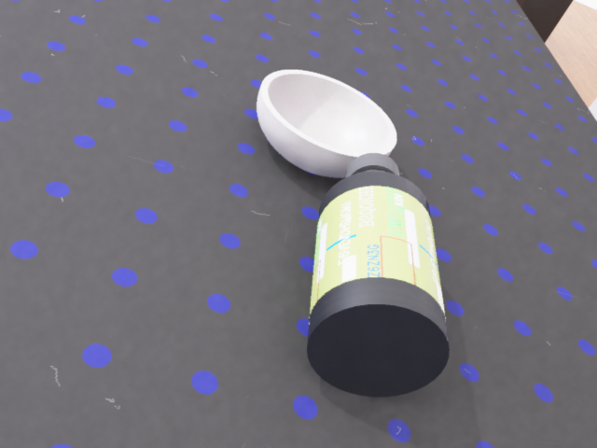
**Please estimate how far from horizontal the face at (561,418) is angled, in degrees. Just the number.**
0

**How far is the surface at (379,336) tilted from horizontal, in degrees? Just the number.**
90

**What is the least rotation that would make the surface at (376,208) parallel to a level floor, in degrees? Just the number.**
24

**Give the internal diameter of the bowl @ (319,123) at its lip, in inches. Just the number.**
3.3

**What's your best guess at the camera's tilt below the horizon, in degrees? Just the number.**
37

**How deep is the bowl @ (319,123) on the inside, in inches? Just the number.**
1.2

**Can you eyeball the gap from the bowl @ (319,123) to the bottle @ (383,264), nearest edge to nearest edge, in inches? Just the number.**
0.2

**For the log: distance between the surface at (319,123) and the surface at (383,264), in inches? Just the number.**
7.6

